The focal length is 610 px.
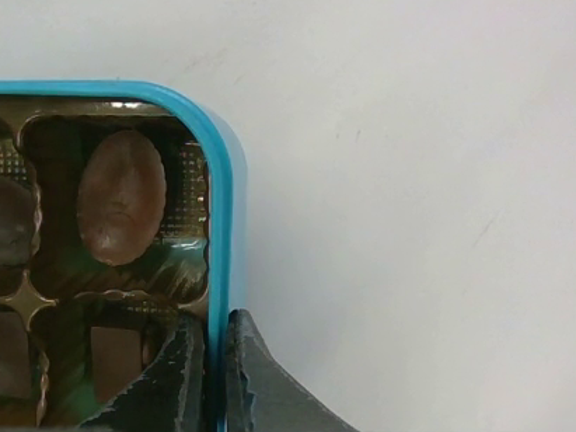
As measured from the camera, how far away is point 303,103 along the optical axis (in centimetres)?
30.0

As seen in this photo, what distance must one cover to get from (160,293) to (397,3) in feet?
0.747

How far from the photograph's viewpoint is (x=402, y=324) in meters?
0.308

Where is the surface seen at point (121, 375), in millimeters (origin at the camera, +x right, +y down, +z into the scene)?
(-48, 46, 167)

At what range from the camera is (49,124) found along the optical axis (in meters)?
0.155

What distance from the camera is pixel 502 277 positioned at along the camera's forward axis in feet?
1.095

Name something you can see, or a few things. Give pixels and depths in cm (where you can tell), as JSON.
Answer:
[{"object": "bench", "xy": [501, 125], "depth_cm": 34.4}, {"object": "teal box", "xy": [231, 183]}]

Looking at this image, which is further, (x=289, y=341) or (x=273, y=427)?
(x=289, y=341)

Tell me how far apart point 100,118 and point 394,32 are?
0.212 m

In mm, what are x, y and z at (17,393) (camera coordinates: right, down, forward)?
(-80, 52, 169)

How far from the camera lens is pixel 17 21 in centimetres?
25.3

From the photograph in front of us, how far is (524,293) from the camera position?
338mm

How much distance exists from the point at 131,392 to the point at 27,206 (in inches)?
3.65

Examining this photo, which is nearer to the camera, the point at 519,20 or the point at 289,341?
the point at 289,341

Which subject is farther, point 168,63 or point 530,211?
point 530,211

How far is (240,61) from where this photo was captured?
0.290 metres

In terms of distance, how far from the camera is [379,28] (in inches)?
12.63

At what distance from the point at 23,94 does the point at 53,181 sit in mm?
29
